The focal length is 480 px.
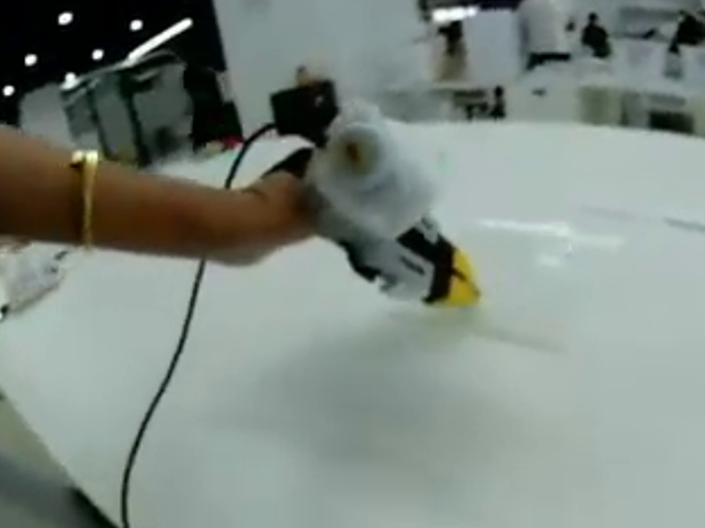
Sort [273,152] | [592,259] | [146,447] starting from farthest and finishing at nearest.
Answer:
[273,152], [592,259], [146,447]

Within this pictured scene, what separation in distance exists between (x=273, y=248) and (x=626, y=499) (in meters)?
0.249

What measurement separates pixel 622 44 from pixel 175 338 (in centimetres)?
237.5

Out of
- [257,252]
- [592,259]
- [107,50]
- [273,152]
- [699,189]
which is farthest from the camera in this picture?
[107,50]

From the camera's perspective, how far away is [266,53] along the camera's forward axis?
2.861 metres

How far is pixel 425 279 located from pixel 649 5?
19.441 ft

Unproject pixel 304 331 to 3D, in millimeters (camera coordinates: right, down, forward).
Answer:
(-44, 61, 433)

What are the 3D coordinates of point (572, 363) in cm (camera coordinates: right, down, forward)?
(15.8, 6.9, 31.4)

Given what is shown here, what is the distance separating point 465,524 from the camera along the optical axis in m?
0.220

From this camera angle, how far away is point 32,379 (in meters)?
0.489

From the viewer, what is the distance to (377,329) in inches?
16.15

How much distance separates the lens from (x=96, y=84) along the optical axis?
445.5 centimetres

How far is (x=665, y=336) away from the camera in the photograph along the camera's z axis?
315 millimetres

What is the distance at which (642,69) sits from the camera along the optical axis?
1.913 m

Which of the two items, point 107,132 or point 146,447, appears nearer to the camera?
point 146,447

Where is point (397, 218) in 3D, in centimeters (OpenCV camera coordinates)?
(2.6, -2.6, 27.7)

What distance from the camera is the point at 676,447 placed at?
0.730ft

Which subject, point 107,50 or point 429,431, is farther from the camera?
point 107,50

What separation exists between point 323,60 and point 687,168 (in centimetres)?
240.9

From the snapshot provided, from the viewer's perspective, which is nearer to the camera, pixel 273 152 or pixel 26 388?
pixel 26 388

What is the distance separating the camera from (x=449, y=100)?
2914 mm

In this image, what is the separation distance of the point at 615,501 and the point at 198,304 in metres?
0.471

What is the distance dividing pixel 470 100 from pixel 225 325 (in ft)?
9.216
